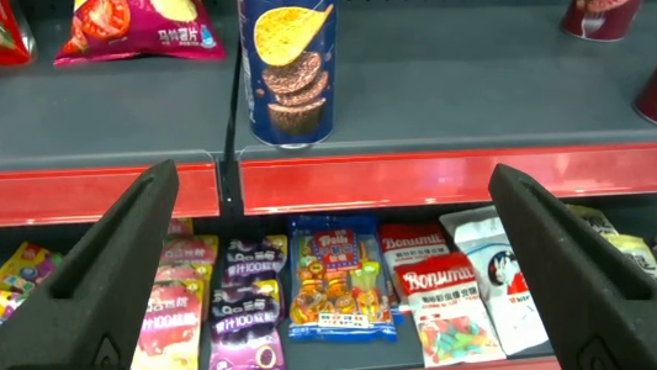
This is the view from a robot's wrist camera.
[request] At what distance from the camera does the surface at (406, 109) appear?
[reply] 340 millimeters
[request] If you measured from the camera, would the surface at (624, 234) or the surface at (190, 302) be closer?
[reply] the surface at (190, 302)
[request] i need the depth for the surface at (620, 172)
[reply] 322 millimeters
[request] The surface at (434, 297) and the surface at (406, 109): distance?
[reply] 398 millimeters
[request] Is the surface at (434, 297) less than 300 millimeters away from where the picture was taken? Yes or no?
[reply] no
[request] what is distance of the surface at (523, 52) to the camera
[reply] 440 millimeters
